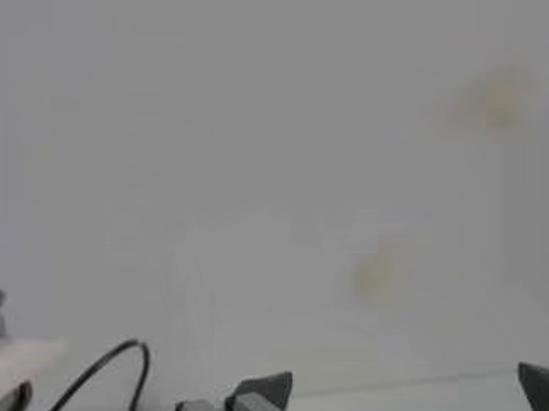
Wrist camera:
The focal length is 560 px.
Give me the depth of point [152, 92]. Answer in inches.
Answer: Roughly 26.1 inches.
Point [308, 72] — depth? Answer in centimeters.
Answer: Roughly 62.8 centimeters.
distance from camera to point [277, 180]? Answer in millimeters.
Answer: Roughly 647 millimeters.
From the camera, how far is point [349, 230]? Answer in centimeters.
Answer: Roughly 63.8 centimeters.
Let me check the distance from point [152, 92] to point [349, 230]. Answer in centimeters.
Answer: Roughly 26.4 centimeters.
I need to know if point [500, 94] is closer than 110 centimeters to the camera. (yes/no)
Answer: Yes.
